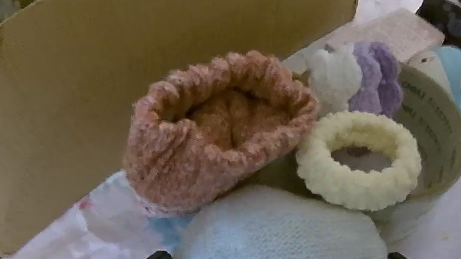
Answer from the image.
Need the pink knitted pouch @ (218, 120)'s length. Answer: 66 mm.
Width of the pink knitted pouch @ (218, 120) greater than 17 mm? Reply YES or NO. Answer: YES.
Report the point-to-point distance between the cardboard box @ (2, 133) and the pink knitted pouch @ (218, 120). Answer: 85 mm.
